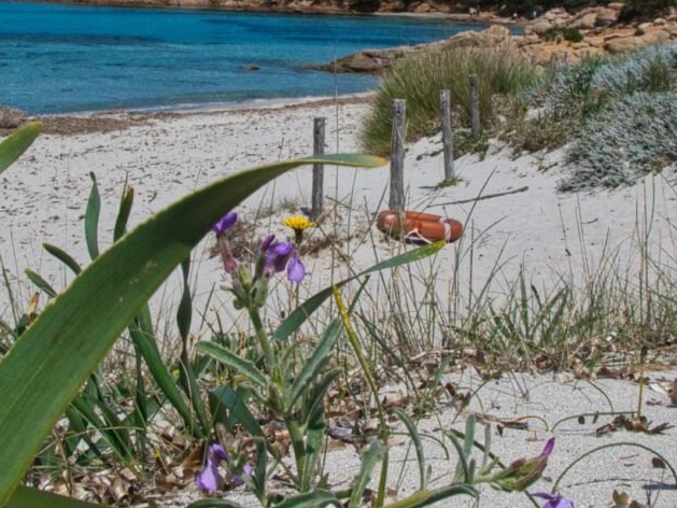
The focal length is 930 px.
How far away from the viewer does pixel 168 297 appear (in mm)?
5117

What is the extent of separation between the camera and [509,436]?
1856 mm

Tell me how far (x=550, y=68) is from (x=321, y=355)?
41.1ft

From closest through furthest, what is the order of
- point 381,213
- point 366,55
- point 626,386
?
point 626,386, point 381,213, point 366,55

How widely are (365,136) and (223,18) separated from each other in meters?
48.0

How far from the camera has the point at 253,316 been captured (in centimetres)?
110

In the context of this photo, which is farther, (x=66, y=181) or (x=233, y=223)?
(x=66, y=181)

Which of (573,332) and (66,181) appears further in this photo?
(66,181)

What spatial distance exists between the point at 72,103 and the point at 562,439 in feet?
66.7

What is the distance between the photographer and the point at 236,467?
48.1 inches

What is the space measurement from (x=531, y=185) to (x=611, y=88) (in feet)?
7.82

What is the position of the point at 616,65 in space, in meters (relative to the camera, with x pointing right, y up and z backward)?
(3.45, 2.35, -11.57)

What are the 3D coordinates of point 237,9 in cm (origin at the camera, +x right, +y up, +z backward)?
(-766, 1854, -6931)

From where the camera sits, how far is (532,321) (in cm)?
284

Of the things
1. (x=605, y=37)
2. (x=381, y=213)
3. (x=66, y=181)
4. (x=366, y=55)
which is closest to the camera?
(x=381, y=213)

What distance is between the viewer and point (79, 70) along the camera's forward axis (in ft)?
90.2

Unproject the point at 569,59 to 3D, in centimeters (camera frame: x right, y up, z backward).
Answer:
(481, 405, -1935)

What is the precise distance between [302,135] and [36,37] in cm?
2838

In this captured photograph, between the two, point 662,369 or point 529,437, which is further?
point 662,369

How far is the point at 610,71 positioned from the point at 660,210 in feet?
13.2

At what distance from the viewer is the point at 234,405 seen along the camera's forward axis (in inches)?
50.5

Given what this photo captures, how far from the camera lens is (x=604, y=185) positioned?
821 cm

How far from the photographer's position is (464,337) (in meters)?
2.56
